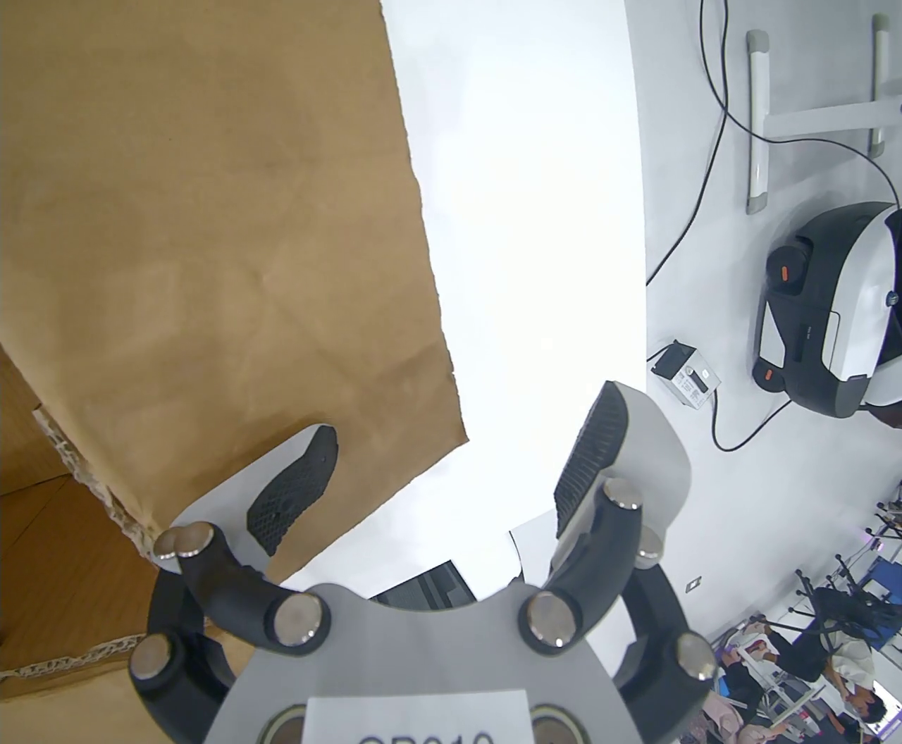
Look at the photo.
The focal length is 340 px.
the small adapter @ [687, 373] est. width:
14.7 cm
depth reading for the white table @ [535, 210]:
24.3 cm
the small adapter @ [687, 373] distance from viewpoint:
102.5 cm
